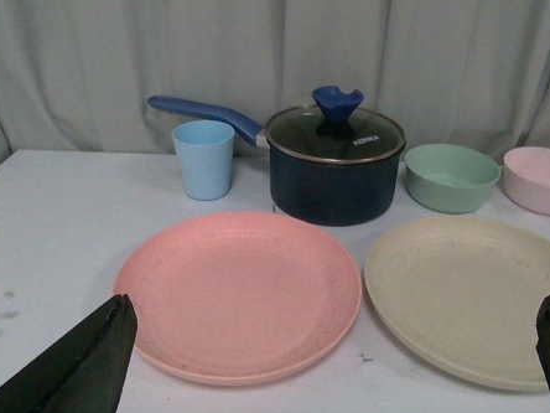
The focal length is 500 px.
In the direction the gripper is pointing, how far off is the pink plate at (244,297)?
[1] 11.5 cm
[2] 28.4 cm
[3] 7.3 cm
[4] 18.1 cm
[2]

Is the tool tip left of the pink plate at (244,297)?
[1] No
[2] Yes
[1]

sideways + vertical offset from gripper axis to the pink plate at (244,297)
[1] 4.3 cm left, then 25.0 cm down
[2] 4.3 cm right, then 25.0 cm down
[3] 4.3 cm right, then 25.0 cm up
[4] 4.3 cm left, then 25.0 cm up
[1]

